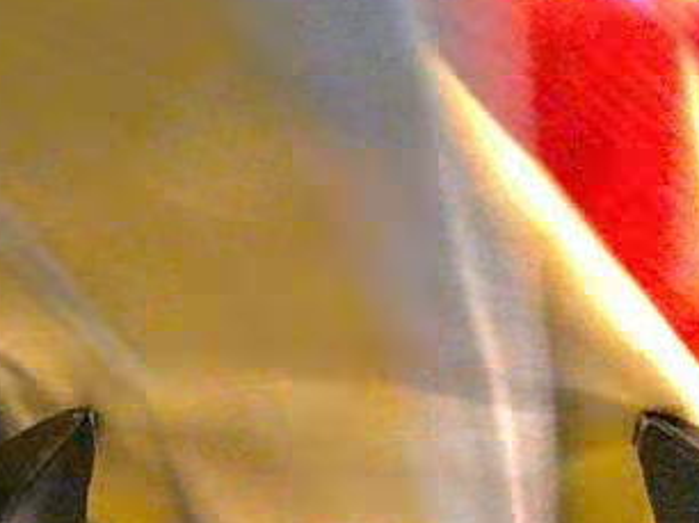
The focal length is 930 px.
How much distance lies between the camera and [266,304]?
0.09m

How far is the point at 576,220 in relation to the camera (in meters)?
0.10

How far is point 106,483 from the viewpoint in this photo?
0.11 m

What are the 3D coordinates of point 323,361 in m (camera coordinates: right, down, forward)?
(-0.003, 0.011, 0.096)

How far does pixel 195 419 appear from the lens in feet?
0.34

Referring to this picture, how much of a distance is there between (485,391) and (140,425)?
0.131ft

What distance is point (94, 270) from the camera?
3.72 inches

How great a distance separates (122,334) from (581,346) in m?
0.05

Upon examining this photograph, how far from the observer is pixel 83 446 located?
0.10m

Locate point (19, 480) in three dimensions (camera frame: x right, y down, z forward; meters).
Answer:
(-0.032, 0.021, 0.085)

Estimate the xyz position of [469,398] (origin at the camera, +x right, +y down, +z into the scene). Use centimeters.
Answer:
(1.3, 1.5, 10.0)

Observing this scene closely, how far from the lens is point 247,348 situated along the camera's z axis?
9.6 cm

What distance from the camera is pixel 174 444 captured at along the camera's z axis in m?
0.11

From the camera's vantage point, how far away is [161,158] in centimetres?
8.4

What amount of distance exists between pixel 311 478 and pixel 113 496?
0.03 m
